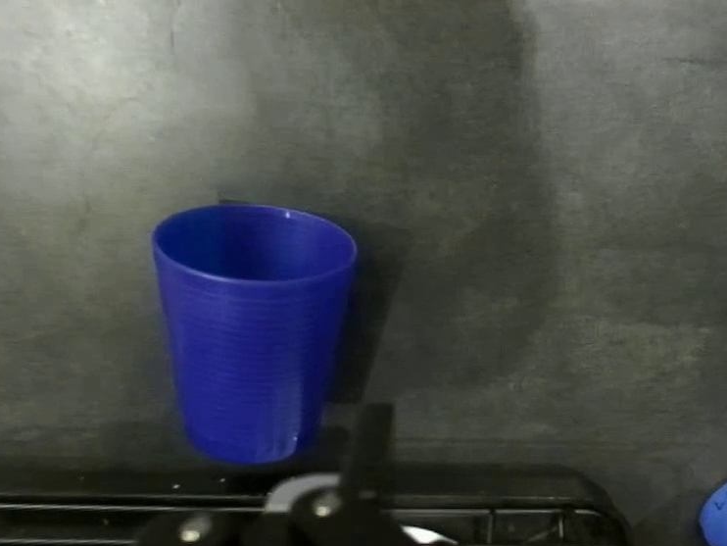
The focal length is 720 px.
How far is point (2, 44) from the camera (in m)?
0.301
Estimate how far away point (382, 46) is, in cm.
30.5
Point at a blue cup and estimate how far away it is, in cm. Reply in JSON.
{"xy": [253, 261], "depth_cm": 32.6}
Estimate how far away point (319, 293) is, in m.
0.276
